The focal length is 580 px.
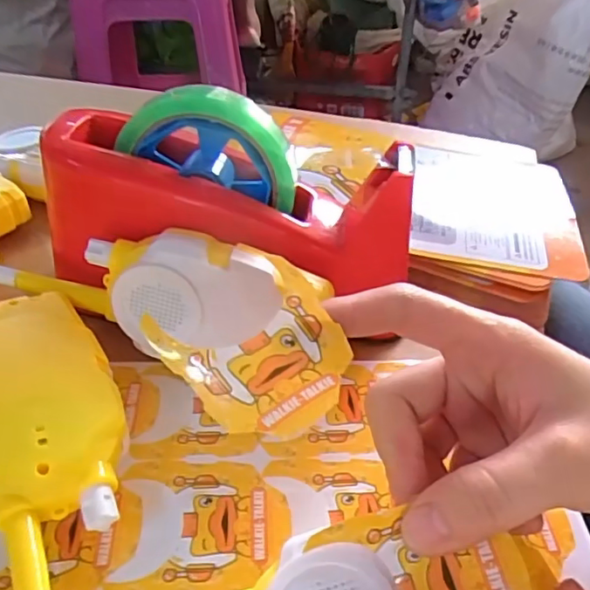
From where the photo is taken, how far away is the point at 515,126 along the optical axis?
1365 millimetres

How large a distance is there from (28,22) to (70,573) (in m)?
1.449

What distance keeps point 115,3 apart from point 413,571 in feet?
3.626

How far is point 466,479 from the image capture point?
178 mm

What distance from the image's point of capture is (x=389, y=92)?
1469 millimetres

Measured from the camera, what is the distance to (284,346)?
0.199 metres

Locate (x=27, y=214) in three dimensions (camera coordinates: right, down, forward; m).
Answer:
(-0.180, -0.054, 0.388)

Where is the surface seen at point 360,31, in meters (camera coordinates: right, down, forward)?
(0.170, -0.679, 1.487)

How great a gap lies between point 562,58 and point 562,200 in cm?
88.2

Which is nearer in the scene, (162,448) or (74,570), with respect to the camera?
(74,570)

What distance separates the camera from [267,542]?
0.231 m

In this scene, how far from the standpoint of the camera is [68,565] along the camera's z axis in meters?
0.220

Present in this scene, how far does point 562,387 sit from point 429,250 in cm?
18.2

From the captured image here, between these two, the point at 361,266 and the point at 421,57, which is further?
the point at 421,57

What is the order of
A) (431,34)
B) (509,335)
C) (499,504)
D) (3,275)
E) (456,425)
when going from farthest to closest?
(431,34), (3,275), (456,425), (509,335), (499,504)

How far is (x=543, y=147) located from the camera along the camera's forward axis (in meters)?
1.343

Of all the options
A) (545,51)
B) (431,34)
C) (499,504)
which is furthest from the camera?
(431,34)

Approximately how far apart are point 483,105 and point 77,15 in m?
0.897

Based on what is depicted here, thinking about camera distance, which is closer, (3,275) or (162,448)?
(162,448)

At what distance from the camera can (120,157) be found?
11.35 inches

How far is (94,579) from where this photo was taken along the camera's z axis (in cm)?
21.6

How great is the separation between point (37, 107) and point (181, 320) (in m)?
0.513

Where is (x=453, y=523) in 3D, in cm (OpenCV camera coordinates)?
(4.8, 7.0, 17.6)
